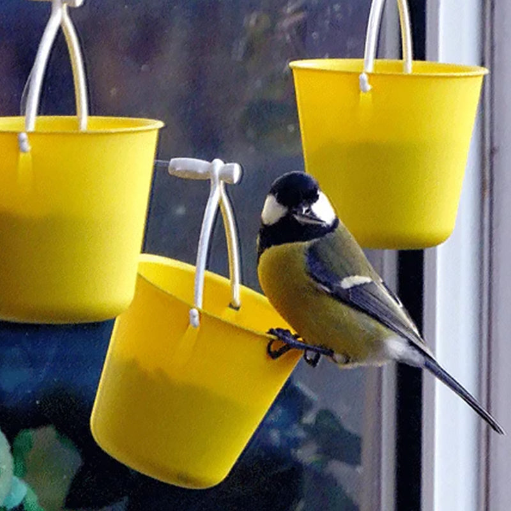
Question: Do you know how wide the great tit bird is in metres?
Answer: 0.045 m

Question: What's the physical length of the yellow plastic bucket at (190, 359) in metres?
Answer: 0.118 m

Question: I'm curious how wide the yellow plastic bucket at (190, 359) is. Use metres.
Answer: 0.066 m

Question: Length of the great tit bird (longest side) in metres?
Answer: 0.129 m

